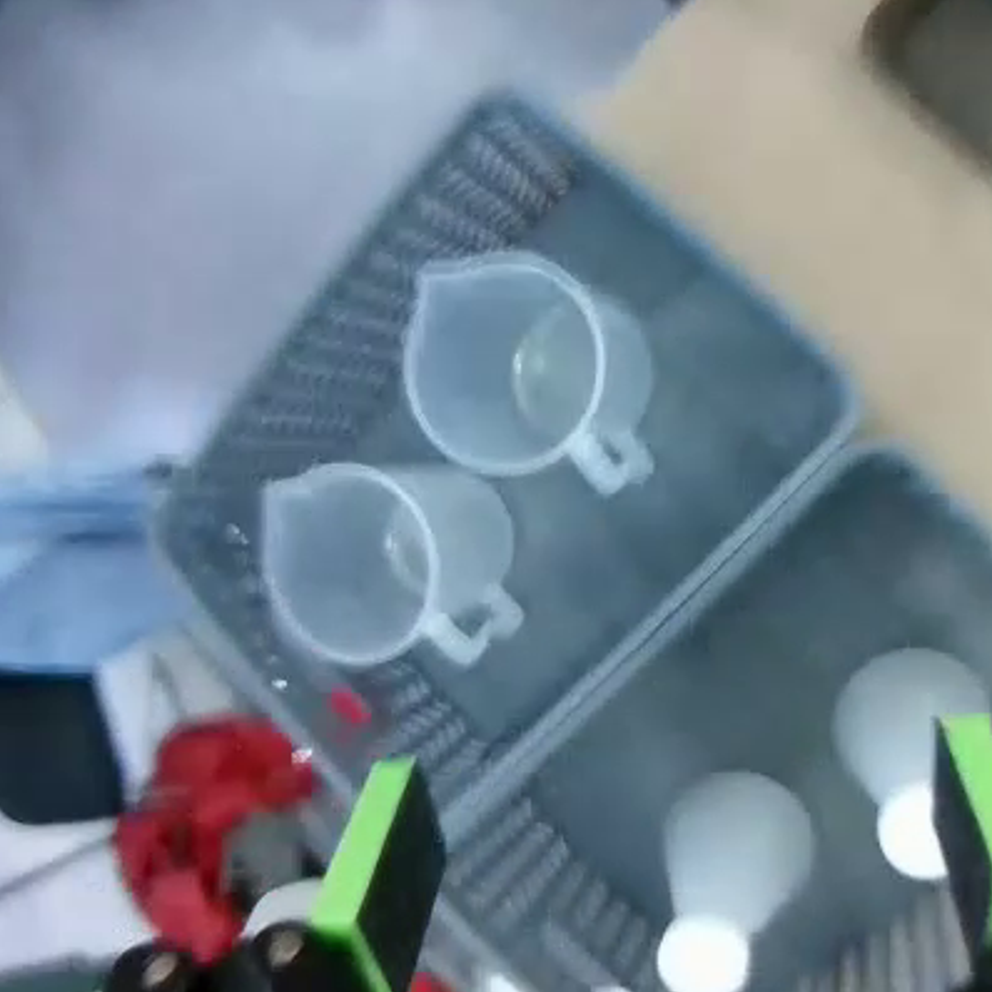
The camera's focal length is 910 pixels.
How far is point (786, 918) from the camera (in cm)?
48.6
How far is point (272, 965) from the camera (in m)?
0.091
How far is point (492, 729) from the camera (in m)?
0.523
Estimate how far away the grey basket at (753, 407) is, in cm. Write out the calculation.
Physical span ≈ 33.1 cm
Edge pixels: (269, 709), (691, 238)
Span in the image = √((691 − 269)² + (709 − 238)²) = 632 px
Distance = focal length × physical span ÷ span in the image = 910 × 33.1 ÷ 632 = 47.7 cm
